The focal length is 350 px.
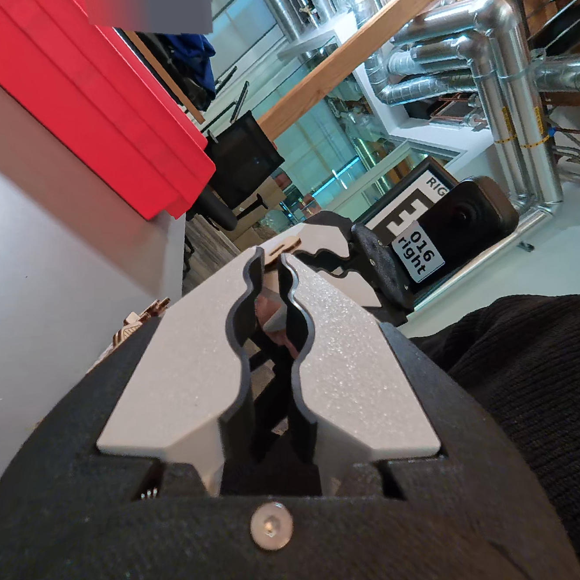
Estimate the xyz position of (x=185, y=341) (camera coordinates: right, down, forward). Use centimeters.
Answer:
(-2.6, 1.3, 8.7)

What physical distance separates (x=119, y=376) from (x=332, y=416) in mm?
47

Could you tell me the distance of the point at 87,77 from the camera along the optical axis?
313 millimetres

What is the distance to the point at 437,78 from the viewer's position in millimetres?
3274

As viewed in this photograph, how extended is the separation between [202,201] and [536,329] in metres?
2.109

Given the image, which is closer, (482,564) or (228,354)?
(482,564)

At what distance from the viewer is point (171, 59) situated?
1.423 metres

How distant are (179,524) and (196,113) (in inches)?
67.97

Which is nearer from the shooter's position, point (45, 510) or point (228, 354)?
point (45, 510)

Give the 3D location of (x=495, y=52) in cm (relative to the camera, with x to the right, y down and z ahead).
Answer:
(128.3, -149.5, 224.5)

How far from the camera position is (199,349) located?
0.279ft

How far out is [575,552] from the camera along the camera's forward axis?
0.193 meters

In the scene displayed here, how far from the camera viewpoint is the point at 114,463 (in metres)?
0.061

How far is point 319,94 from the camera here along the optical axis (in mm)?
2705

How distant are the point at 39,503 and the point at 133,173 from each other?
14.62 inches

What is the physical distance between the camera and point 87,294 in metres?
0.222

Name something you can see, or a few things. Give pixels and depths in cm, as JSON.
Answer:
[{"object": "red bin", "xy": [39, 48], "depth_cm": 29.6}]
